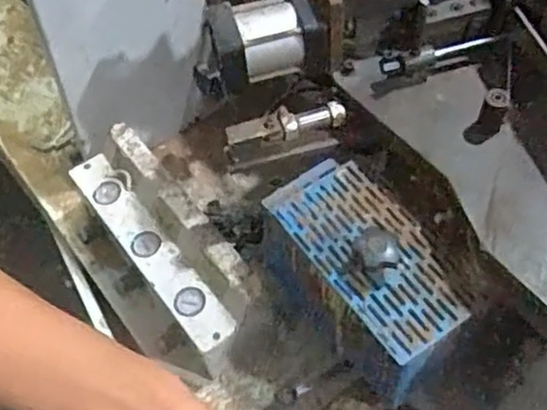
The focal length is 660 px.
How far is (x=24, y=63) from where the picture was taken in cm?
129.0

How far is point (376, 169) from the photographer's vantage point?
0.744 metres

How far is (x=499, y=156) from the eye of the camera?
0.681 m

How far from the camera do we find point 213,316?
839 millimetres

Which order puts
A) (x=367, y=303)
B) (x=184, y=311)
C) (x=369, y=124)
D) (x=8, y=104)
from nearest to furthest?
(x=367, y=303) < (x=369, y=124) < (x=184, y=311) < (x=8, y=104)

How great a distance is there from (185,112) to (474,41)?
0.491 metres

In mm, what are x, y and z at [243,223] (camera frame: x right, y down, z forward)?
(-47, 28, 1013)

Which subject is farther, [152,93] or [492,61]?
[152,93]

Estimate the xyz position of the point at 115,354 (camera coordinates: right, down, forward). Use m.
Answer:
(-0.105, 0.099, 0.433)

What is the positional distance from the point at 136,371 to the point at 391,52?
1.552 feet

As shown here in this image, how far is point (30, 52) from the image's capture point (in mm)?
1312

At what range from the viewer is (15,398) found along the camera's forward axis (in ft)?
1.346

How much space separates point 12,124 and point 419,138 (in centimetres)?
81.3

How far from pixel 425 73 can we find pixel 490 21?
85mm

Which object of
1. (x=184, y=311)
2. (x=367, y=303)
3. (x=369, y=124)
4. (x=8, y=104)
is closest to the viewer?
(x=367, y=303)

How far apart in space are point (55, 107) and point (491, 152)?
0.823m

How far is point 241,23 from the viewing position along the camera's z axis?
712mm

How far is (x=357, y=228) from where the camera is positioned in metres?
0.710

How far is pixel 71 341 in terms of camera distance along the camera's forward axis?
424mm

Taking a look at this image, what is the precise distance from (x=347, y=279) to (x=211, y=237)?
0.251 meters

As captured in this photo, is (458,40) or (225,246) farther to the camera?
(225,246)

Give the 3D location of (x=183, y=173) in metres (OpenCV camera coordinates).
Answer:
(-0.151, -0.054, 1.103)
